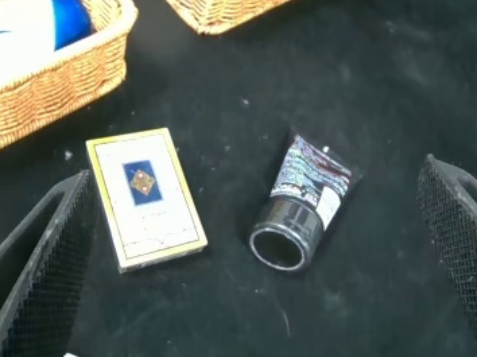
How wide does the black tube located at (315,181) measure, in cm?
4.6 centimeters.
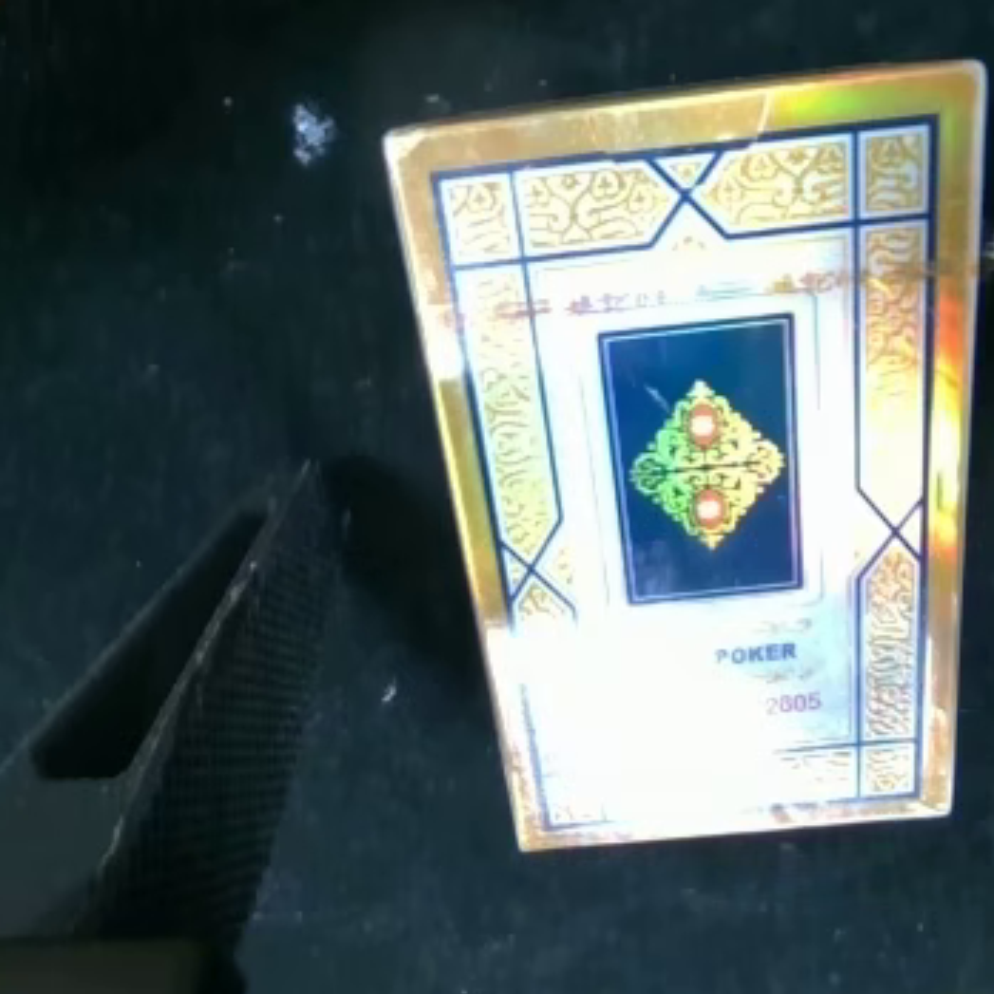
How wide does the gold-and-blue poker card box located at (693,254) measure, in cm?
6.0 centimeters.
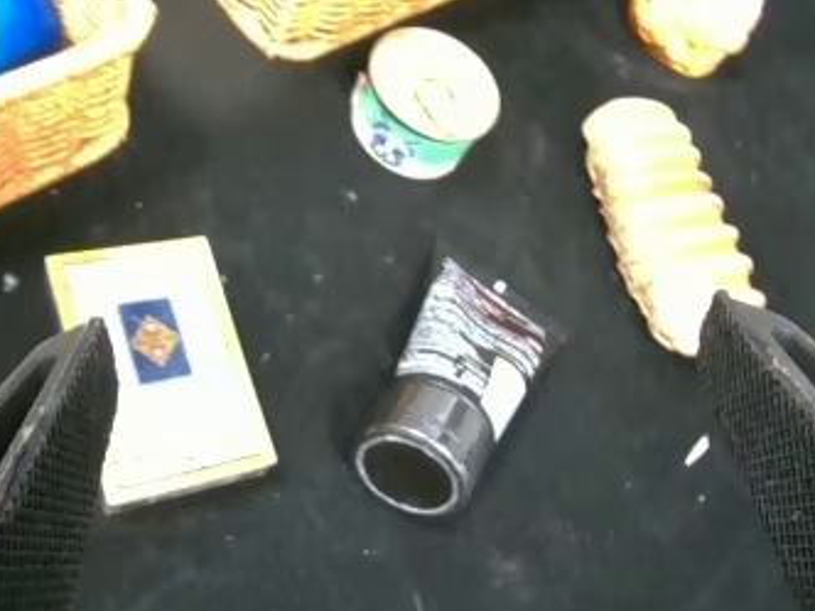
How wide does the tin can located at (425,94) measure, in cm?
6.0 centimeters.
